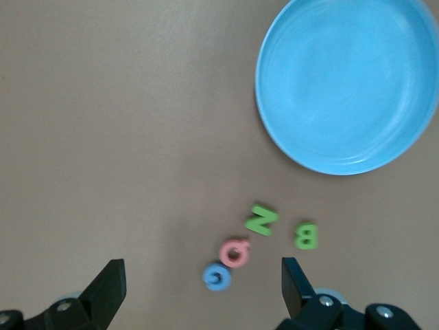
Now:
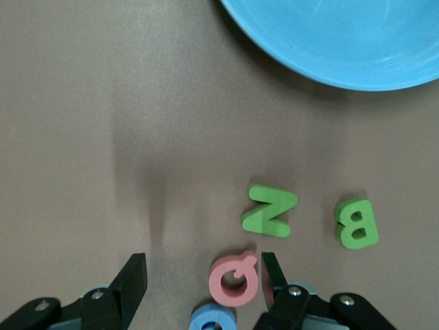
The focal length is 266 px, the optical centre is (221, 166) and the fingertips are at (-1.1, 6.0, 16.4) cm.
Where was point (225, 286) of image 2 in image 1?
[228, 255]
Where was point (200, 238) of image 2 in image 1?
[219, 226]
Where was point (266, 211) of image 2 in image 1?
[260, 220]
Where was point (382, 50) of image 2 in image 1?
[338, 149]
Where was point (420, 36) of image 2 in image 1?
[357, 146]
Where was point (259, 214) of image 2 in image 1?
[255, 221]
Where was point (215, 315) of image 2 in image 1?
[220, 269]
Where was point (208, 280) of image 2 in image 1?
[219, 250]
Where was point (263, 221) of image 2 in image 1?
[256, 225]
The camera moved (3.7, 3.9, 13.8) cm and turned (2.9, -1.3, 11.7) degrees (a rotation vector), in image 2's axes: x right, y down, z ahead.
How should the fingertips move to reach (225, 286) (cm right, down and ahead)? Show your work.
Same point in image 1: (228, 255)
Lens distortion: small
With the camera's turn undone = (228, 255) rotated by (-2.9, 1.3, -11.7) degrees = (254, 266)
Disparity in x = 254 - 225 = 29 px
Pixels from centre = 254 - 221 = 33 px
Depth = (focal length * move right - pixels from centre * move ahead) / disparity = (266 * 3.7 - 33 * 13.8) / 29 = (984.2 - 455.4) / 29 = 528.8 / 29 = 18.2 cm
Right of the camera = (x - centre x) * depth / focal length = (225 - 221) * 18.2 / 266 = 0.3 cm
Down from the camera = (y - centre y) * depth / focal length = (286 - 166) * 18.2 / 266 = 8.2 cm
From the fingertips = (right, down, depth) - fingertips = (0.3, 8.2, 18.2) - (-1.1, 6.0, 16.4) = (1.4, 2.2, 1.8) cm
Would the fingertips close on that exact spot? no
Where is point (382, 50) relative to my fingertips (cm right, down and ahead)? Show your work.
Same point in image 1: (338, 149)
Lens distortion: small
With the camera's turn undone = (338, 149) rotated by (-2.9, 1.3, -11.7) degrees = (340, 138)
Disparity in y = 138 - 50 = 88 px
Pixels from centre = 138 - 166 = -28 px
Depth = (focal length * move down - pixels from centre * move ahead) / disparity = (266 * 3.9 - (-28) * 13.8) / 88 = (1037.4 - (-386.4)) / 88 = 1423.8 / 88 = 16.2 cm
Right of the camera = (x - centre x) * depth / focal length = (382 - 221) * 16.2 / 266 = 9.8 cm
Down from the camera = (y - centre y) * depth / focal length = (50 - 166) * 16.2 / 266 = -7.1 cm
From the fingertips = (right, down, depth) - fingertips = (9.8, -7.1, 16.2) - (-1.1, 6.0, 16.4) = (10.9, -13.1, -0.2) cm
Would the fingertips close on that exact spot? no
